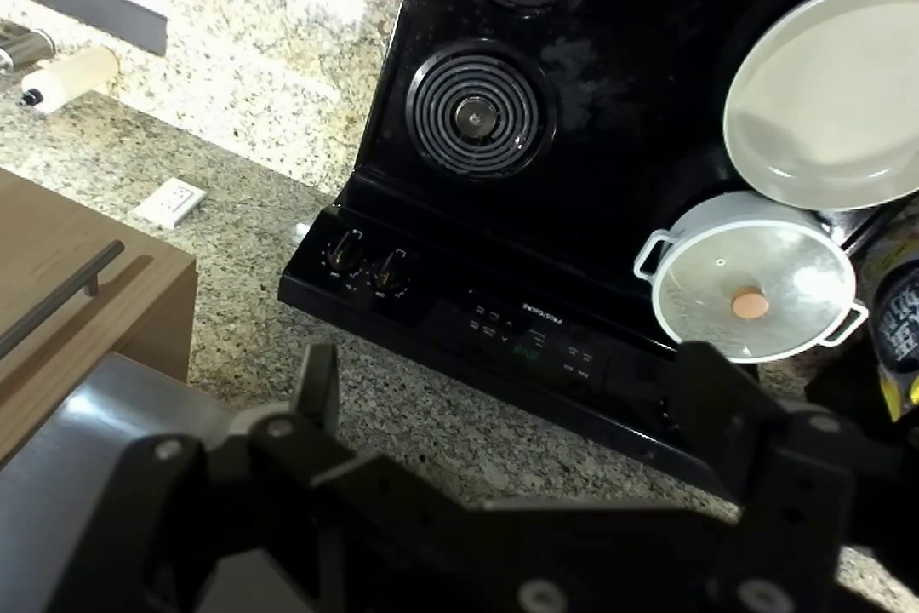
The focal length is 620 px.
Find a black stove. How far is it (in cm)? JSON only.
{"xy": [609, 169], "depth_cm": 96.5}
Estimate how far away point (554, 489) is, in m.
0.871
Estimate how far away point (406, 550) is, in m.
0.080
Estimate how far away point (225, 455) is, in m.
0.115
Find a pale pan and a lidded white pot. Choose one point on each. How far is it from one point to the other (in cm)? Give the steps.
Pale pan: pixel (832, 103), depth ≈ 80.6 cm
Lidded white pot: pixel (780, 280), depth ≈ 86.9 cm
Offset in the image plane ≈ 22.7 cm
Depth offset = 86.9 - 80.6 = 6.3 cm
Distance = √(offset in the image plane² + depth offset²) = √(22.7² + 6.3²) = 23.6 cm
